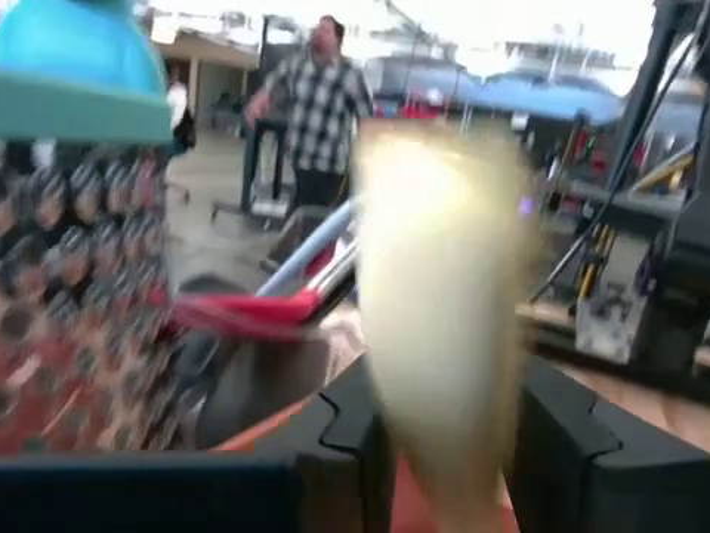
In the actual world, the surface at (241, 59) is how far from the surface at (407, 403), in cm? Estimated: 494.6 centimeters.
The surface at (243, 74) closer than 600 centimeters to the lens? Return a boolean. True
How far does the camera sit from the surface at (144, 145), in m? 0.161 meters or so.
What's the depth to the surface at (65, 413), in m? Somewhere near 0.151 meters.
